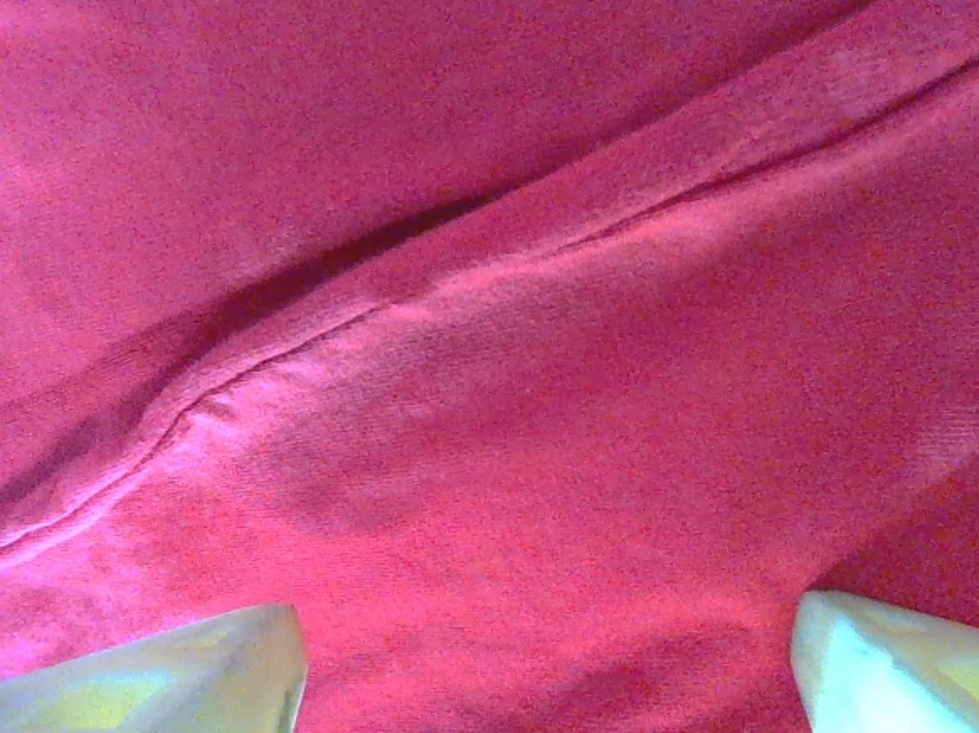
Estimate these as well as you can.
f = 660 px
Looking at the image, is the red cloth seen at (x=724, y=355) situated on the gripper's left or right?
right

